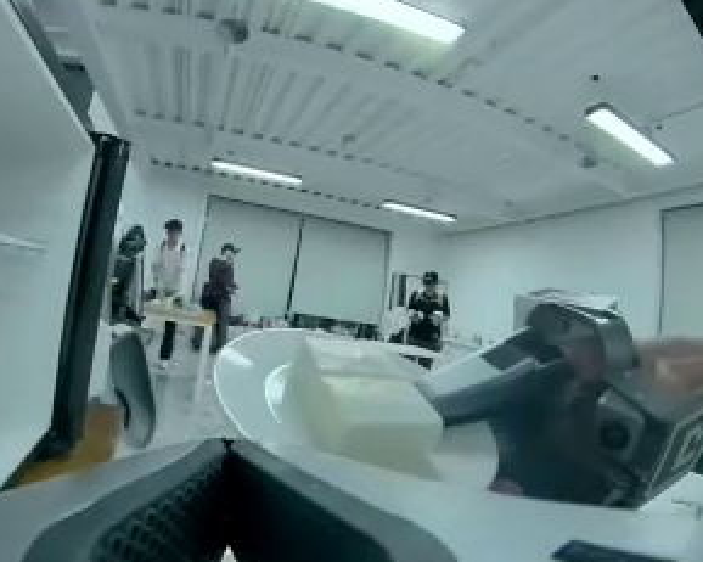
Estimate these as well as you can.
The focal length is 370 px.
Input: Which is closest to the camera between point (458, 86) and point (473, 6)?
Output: Point (473, 6)
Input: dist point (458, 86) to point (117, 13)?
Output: 338 cm
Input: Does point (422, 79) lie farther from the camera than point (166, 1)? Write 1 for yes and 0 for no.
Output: 1
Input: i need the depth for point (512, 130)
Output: 418 cm
